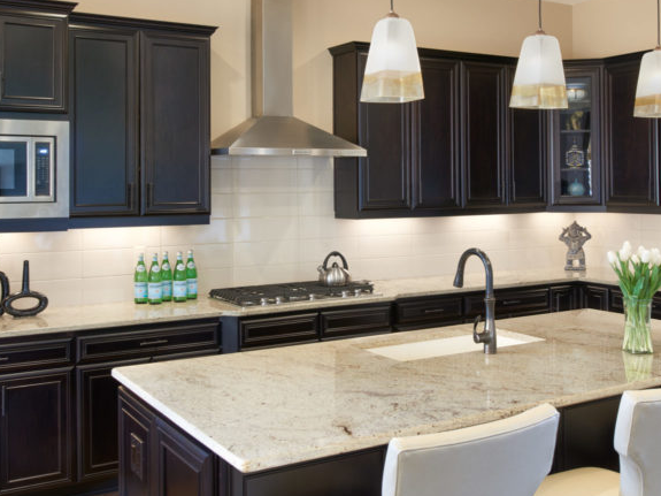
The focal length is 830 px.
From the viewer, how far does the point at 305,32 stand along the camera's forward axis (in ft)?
18.3

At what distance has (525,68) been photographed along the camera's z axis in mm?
3111

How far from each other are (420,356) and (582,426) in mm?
645

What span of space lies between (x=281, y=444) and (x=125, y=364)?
8.38 ft

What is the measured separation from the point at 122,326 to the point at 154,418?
185 cm

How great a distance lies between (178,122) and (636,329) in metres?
2.83

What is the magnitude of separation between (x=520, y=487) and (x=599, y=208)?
467cm

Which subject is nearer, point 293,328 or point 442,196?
point 293,328

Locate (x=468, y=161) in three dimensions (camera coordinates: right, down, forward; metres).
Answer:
(0.97, -0.60, 5.86)

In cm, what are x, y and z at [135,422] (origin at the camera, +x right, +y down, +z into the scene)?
(-65, 58, 278)

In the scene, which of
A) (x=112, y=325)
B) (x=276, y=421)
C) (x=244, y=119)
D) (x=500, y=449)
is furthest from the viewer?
(x=244, y=119)

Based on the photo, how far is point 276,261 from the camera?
5.50 m

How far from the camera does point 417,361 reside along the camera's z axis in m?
3.02

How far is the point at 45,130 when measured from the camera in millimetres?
4268

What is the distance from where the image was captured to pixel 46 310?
472 cm

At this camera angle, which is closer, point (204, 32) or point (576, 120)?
point (204, 32)

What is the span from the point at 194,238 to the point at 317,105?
1.25m

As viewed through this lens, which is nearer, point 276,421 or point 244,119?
point 276,421

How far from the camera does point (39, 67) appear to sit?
14.0ft

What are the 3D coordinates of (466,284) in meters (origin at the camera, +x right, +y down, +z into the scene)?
(0.94, 0.26, 5.71)

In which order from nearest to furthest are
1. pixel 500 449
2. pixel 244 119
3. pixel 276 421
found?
pixel 500 449 → pixel 276 421 → pixel 244 119

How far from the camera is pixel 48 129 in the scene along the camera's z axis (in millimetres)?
4276

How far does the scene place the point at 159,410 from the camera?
2.47 meters
